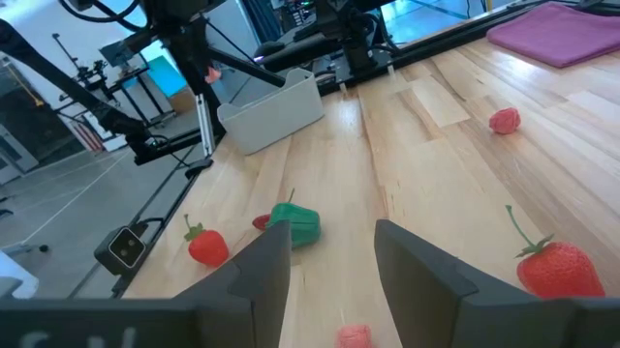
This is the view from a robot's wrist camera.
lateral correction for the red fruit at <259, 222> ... left
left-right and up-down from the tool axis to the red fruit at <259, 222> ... left by 70 mm, down by 130 mm
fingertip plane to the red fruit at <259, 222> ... 239 mm
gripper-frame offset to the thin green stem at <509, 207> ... right by 163 mm, down by 64 mm, forward by 147 mm
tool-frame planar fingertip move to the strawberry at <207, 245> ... left by 124 mm, down by 141 mm
